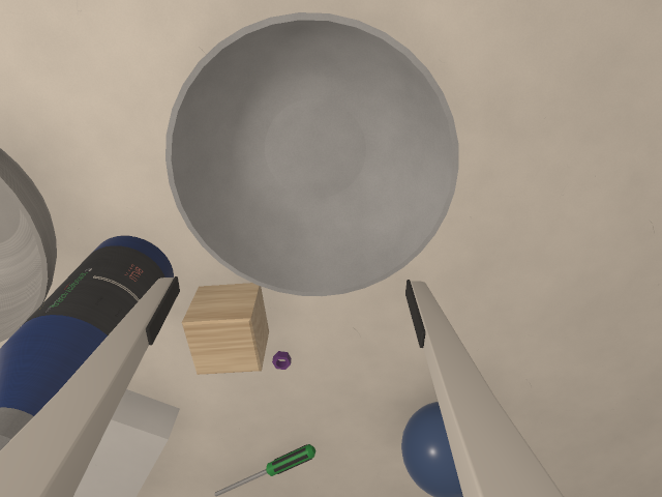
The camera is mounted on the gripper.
- So how far away from us is the nut at [281, 363] in this picture? Round it.
- 36 cm
- For this image, determine the depth of the bottle at [73, 325]. Round it.
- 23 cm
- What's the z-distance of the bowl at [311, 154] from the camera? Round it.
- 28 cm
- depth of the ball at [429, 454]
Round it.
- 33 cm
- Find the depth of the block at [227, 328]. Round it.
- 29 cm
